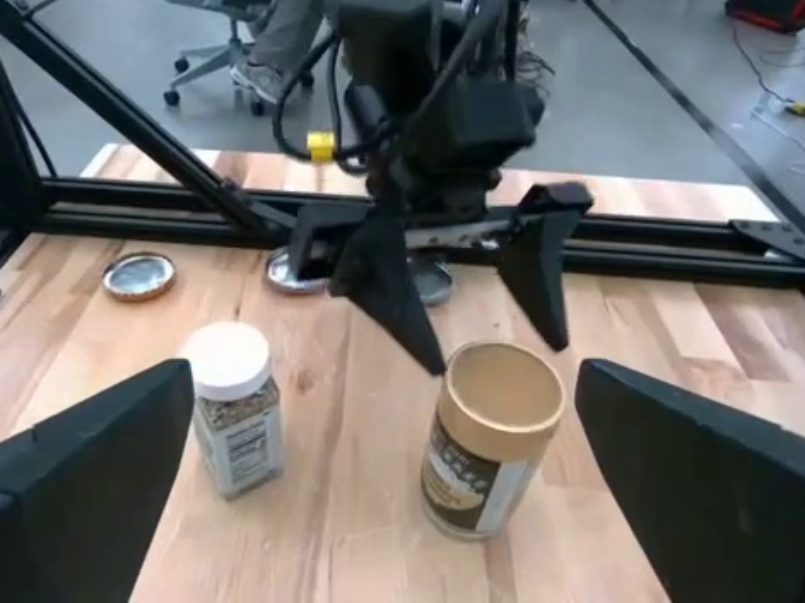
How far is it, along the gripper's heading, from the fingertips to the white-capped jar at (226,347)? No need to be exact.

The white-capped jar at (226,347): 16 centimetres.

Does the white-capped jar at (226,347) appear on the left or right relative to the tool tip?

Should be left.

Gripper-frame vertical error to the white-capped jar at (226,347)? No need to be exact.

Go 7 centimetres down.

